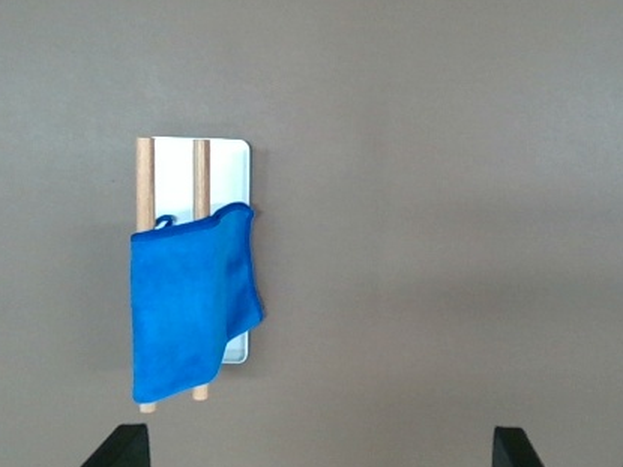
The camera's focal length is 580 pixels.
Question: In this image, which is closer: the rods located at <144, 168> or the point at <397, 182>?
Answer: rods located at <144, 168>

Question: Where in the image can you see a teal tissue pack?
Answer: Teal tissue pack not found.

Question: Give me the depth of the point at <23, 222>. Use inches.
Answer: 25.0

